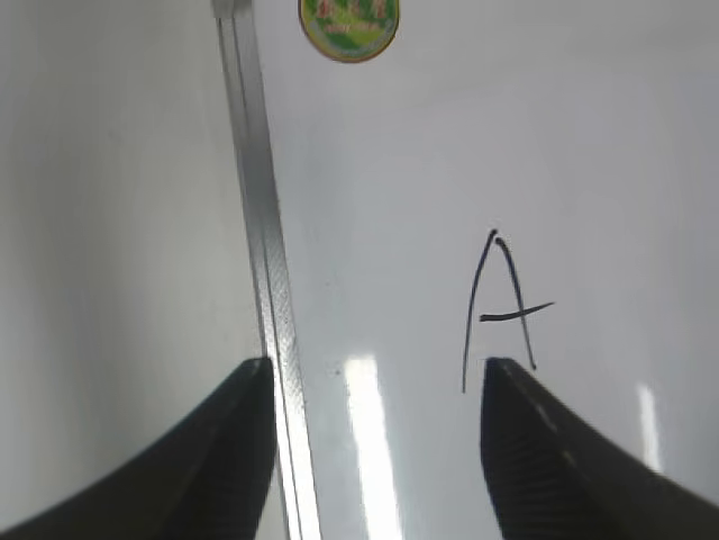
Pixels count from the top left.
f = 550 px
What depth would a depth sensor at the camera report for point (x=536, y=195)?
around 0.340 metres

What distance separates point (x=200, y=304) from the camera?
around 0.316 metres

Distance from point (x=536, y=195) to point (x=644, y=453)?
around 0.184 metres

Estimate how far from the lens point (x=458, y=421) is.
around 0.340 metres

